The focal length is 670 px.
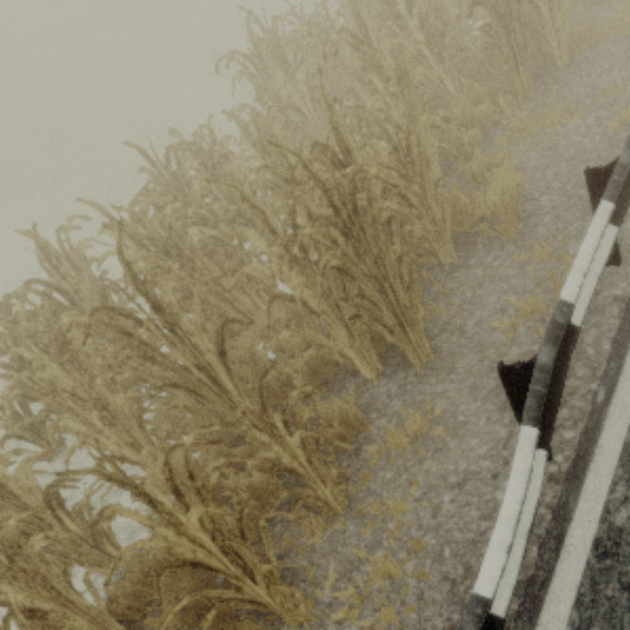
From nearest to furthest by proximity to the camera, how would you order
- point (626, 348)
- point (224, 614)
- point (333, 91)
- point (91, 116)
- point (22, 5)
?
1. point (224, 614)
2. point (626, 348)
3. point (333, 91)
4. point (91, 116)
5. point (22, 5)

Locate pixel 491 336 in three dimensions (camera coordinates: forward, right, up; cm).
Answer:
(552, 150, -19)

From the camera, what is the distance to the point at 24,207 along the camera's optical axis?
1716 cm

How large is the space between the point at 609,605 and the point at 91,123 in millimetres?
19758

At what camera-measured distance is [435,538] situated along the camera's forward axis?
14.0 feet

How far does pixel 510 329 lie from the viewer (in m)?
5.38

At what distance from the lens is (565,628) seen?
10.5ft

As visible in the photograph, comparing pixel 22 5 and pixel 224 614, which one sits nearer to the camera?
pixel 224 614

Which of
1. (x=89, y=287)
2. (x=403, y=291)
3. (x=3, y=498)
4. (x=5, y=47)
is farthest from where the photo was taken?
(x=5, y=47)

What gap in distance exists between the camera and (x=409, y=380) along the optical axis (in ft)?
18.3

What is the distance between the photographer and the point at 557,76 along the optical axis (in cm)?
858

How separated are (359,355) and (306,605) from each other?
6.86ft

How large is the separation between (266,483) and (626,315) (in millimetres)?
3016

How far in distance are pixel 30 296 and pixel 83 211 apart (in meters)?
2.79

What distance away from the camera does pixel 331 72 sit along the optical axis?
1176 cm

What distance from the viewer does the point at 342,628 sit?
4078mm

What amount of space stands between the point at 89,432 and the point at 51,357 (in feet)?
4.72

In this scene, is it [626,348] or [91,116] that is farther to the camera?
[91,116]

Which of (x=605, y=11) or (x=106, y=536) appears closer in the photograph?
(x=106, y=536)

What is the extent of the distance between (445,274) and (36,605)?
4.31 metres

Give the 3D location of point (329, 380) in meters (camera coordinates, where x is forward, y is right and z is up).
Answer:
(6.11, 0.17, -0.62)

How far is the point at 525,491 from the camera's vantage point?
3.10m

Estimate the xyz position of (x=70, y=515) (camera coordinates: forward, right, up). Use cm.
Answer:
(580, -197, -170)
